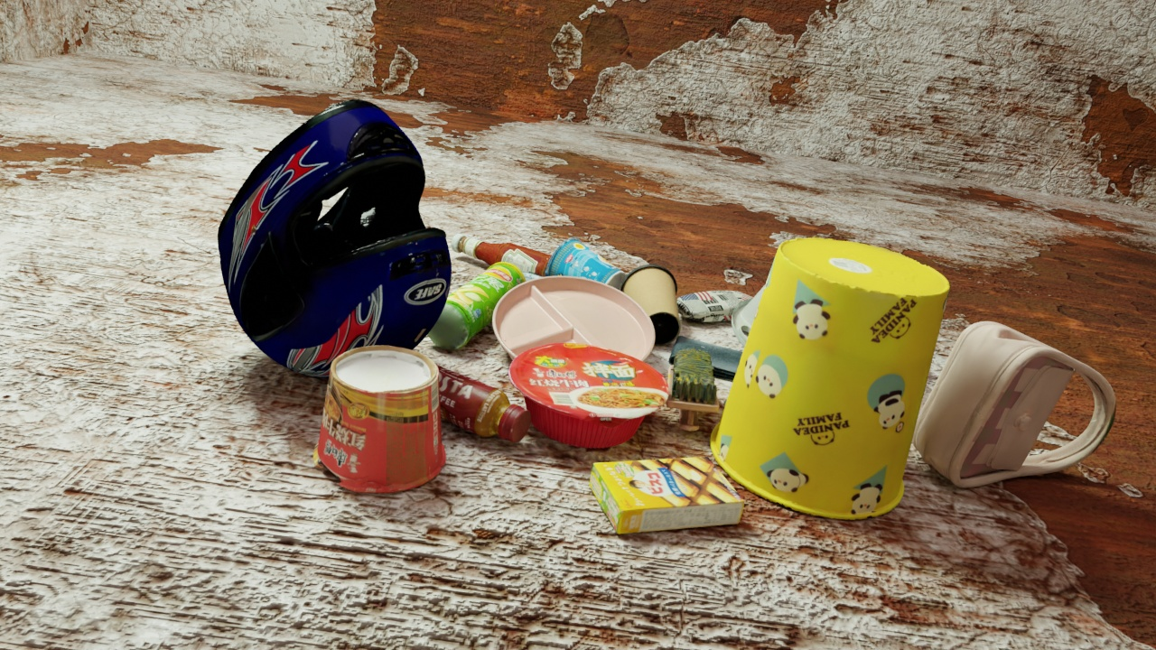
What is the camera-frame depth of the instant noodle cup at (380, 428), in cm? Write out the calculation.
Edge pixels: (380, 345), (380, 492)
Actual size across the view ≈ 15.3 cm
Size in the image = 492 − 345 = 147 px
Focal length ≈ 830 px
Depth = focal length × actual size / size in the image = 830 × 15.3 / 147 = 86.4 cm
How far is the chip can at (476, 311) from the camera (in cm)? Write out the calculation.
Edge pixels: (432, 341), (518, 267)
Actual size across the view ≈ 16.7 cm
Size in the image = √((518 − 432)² + (341 − 267)²) = 113 px
Depth = focal length × actual size / size in the image = 830 × 16.7 / 113 = 122.7 cm
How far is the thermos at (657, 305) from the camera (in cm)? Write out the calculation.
Edge pixels: (634, 269), (677, 335)
Actual size across the view ≈ 12.5 cm
Size in the image = √((677 − 634)² + (335 − 269)²) = 79 px
Depth = focal length × actual size / size in the image = 830 × 12.5 / 79 = 131.3 cm
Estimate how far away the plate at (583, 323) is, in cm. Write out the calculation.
Edge pixels: (492, 323), (653, 325)
Actual size across the view ≈ 22.8 cm
Size in the image = √((653 − 492)² + (325 − 323)²) = 161 px
Depth = focal length × actual size / size in the image = 830 × 22.8 / 161 = 117.5 cm
